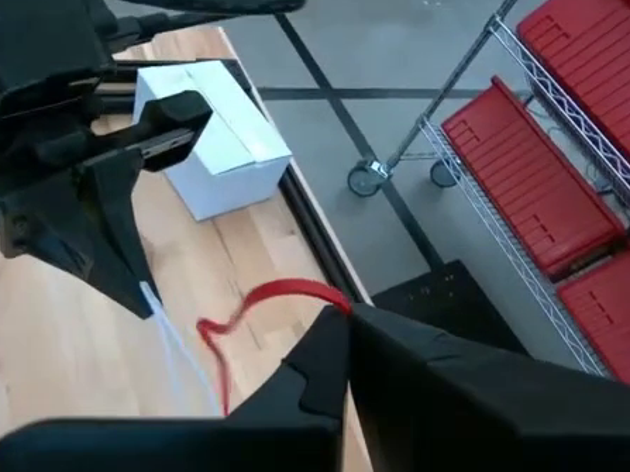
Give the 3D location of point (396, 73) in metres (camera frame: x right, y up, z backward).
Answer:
(0.410, 0.819, -2.332)

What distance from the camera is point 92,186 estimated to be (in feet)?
0.716

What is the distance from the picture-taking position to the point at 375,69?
228.1 centimetres

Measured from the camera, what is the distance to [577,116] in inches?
40.88

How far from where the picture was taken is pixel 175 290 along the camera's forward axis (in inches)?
17.29

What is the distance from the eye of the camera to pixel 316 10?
2413mm

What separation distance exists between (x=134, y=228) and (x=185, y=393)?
0.710ft

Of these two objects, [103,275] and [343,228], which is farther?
[343,228]

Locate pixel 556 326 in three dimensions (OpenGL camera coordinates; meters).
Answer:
(0.607, -0.228, -1.164)

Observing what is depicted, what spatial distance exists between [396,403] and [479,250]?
6.009 ft

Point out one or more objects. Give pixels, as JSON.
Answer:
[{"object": "red rubber band", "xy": [286, 286]}]

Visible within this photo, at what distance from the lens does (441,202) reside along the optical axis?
6.102ft

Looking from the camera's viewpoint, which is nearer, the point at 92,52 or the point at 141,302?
the point at 92,52

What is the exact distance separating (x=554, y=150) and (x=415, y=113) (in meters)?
1.041

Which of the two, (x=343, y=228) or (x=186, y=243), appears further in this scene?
(x=343, y=228)

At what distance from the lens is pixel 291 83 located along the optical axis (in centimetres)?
193.9

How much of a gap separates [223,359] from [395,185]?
148.6 centimetres

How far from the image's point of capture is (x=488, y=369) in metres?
0.060
